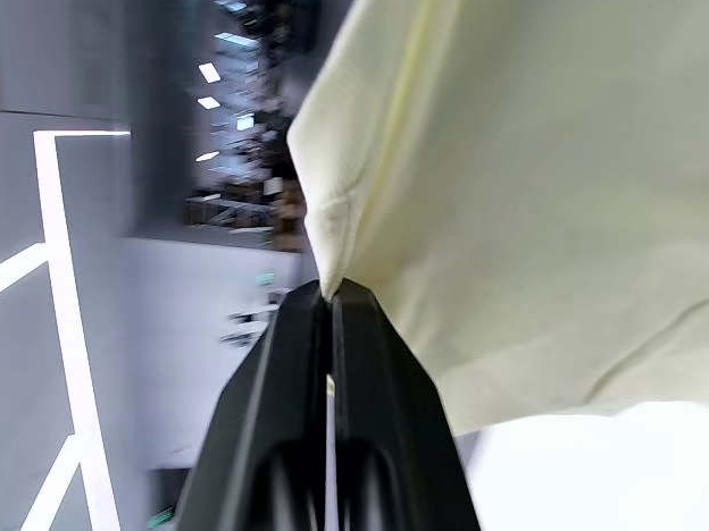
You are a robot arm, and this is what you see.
Prompt: Give an estimate of the distance between the surface at (445, 261) and the surface at (322, 311). No need to be exact.
Response: 46 mm.

Prompt: Give an estimate of the distance between the surface at (353, 355) and the surface at (653, 449). No need to be exact.
Response: 317 mm.

Prompt: Give an estimate of the distance between the surface at (455, 318) and the surface at (309, 318). No need to be exact.
Response: 56 mm.

Prompt: The surface at (309, 318) is it farther from camera than the surface at (653, 449)?
Response: No.

Prompt: Taking 40 mm as the threshold, is the surface at (322, 311) beyond it from the camera?
Response: Yes.

Prompt: Is the gap between the camera and the surface at (445, 261) smaller than 70 mm?
Response: No.

Prompt: Is it the surface at (405, 353) or the surface at (455, 318) that's farther from the camera?
Response: The surface at (455, 318).

